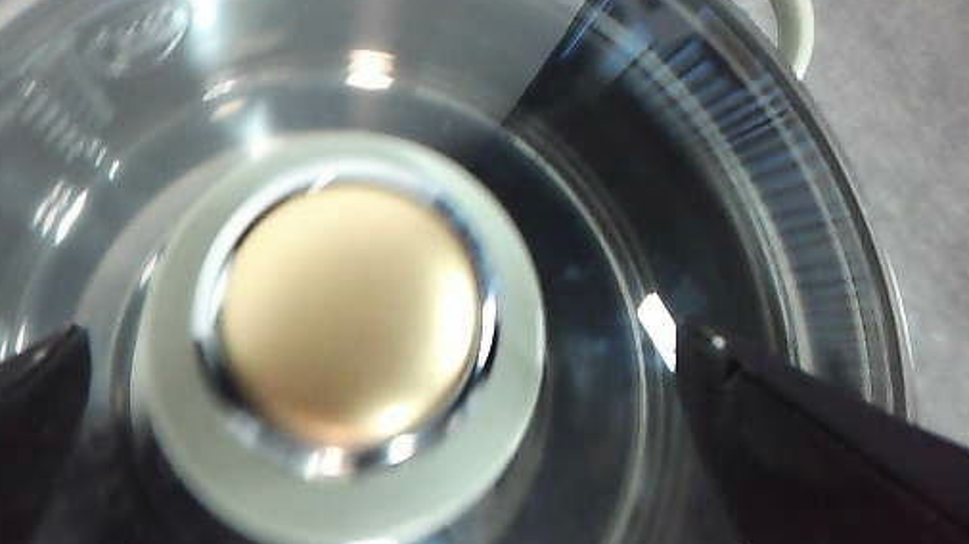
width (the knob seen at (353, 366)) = 3.9 cm
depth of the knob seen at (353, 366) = 12.5 cm
